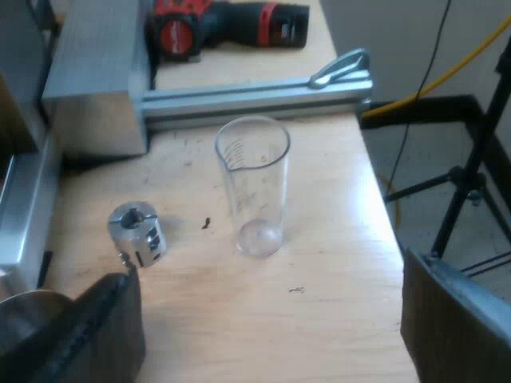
1. Which is nearer in depth, the grey block at (x=96, y=76) or the wooden tabletop at (x=319, y=319)?
The wooden tabletop.
2. Is the red-black drill at (x=227, y=22) nearer to the camera than the small metal coupling at (x=137, y=233), or the other way round?
The small metal coupling.
3. Do you know how wide the small metal coupling at (x=137, y=233) is?
3.8 cm.
4. How much length does the small metal coupling at (x=137, y=233) have?
5.7 cm.
